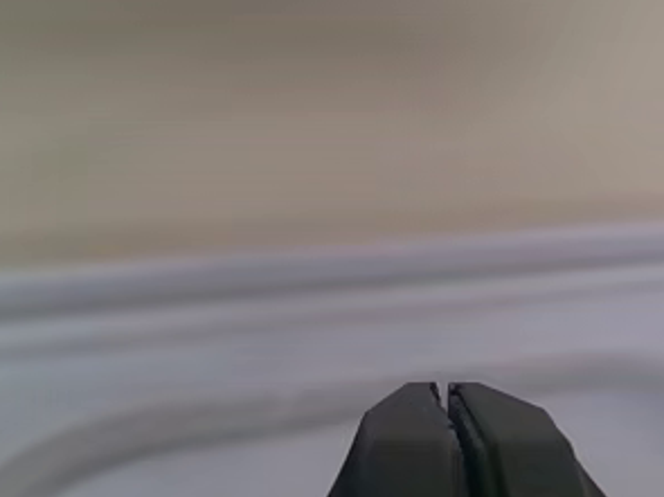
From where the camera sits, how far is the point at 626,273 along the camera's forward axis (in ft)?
0.516

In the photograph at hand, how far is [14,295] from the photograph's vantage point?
0.406ft

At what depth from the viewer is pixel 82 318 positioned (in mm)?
125

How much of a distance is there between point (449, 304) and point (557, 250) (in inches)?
0.94

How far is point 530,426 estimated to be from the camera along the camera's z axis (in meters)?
0.077

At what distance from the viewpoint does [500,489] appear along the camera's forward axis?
6.9cm

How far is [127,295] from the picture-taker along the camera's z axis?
128 mm

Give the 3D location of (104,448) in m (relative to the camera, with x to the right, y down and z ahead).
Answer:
(-0.030, 0.027, 0.116)

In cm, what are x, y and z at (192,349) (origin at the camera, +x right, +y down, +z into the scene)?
(-2.0, 1.5, 12.6)

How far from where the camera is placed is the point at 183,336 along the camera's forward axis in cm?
12.7

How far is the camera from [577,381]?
14.3cm

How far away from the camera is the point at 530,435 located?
0.075m

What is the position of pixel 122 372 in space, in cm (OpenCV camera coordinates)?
(-2.9, 1.7, 12.2)
